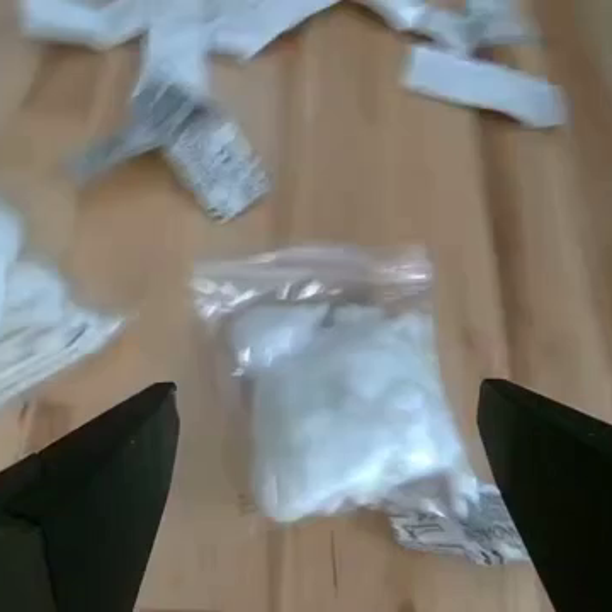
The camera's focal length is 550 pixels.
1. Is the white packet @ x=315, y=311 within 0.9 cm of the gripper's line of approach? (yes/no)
no
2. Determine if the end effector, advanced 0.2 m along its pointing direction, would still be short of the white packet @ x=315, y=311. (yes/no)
no
